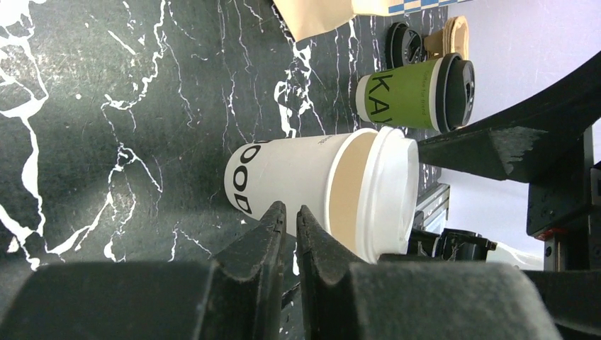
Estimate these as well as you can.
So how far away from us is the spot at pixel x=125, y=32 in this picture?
Approximately 18.1 cm.
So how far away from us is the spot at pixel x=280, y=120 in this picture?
Approximately 29.0 cm.
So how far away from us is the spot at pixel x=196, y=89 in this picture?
Approximately 22.1 cm.
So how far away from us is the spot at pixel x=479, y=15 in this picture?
Approximately 64.2 cm.
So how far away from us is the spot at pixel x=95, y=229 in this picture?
Approximately 18.0 cm.
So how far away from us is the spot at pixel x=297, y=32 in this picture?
Approximately 28.6 cm.
